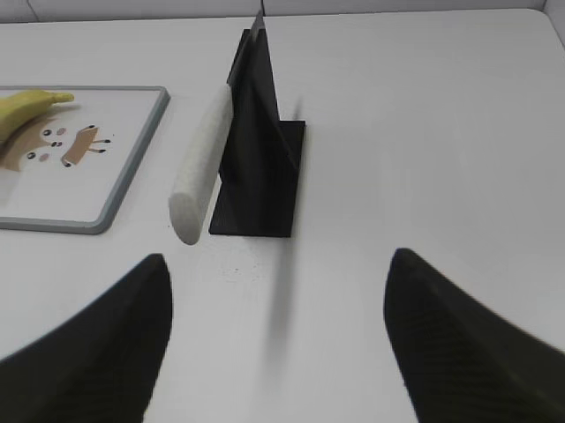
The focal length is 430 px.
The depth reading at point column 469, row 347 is 7.7 cm.
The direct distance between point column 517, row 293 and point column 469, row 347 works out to 31.8 cm.
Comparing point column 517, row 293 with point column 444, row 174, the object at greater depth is point column 444, row 174.
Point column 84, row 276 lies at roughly 40.1 cm from the camera.
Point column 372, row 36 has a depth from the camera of 60.0 cm.
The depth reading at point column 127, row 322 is 8.7 cm.
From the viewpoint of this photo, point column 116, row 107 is 54.4 cm away.
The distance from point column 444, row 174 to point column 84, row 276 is 35.7 cm.
